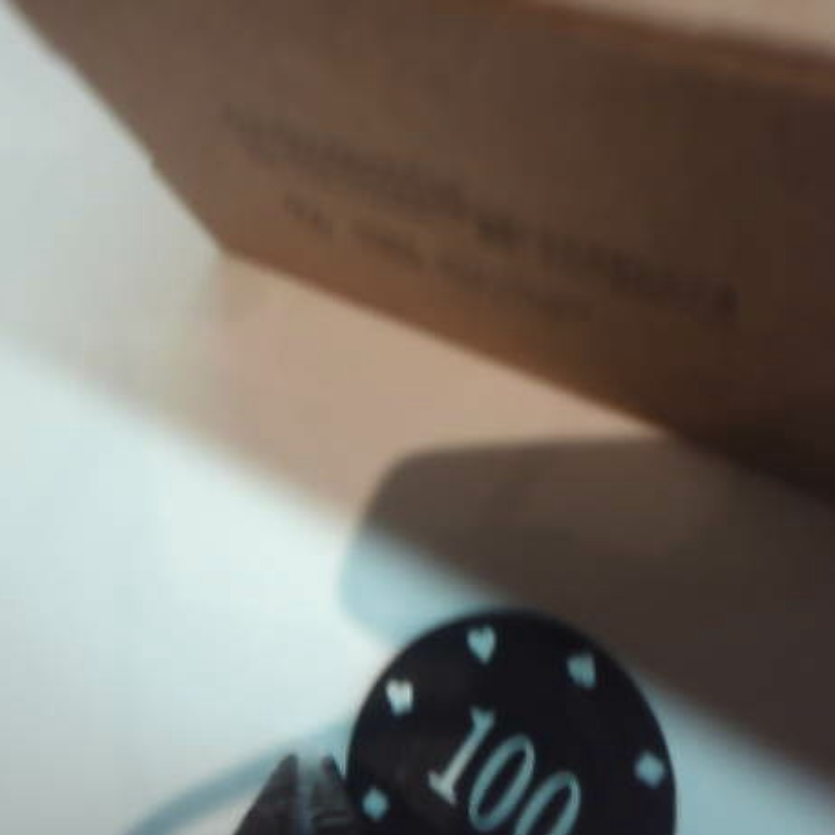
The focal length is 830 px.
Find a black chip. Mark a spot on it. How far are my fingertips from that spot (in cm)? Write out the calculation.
Where the fingertips would meet: at (309, 759), depth ~ 9.6 cm
Black chip: at (508, 753), depth ~ 9.0 cm
Ahead = object depth - fingertip depth = 9.0 - 9.6 = -0.6 cm
Right of the fingertips ~ 2.2 cm
Down from the fingertips ~ -0.3 cm
Distance = sqrt(ahead**2 + right**2 + down**2) = sqrt((-0.6)**2 + 2.2**2 + (-0.3)**2) = 2.3 cm
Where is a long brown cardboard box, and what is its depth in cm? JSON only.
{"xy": [682, 209], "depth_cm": 5.8}
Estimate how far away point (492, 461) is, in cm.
10.6
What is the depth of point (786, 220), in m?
0.054
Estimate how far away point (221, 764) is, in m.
0.106
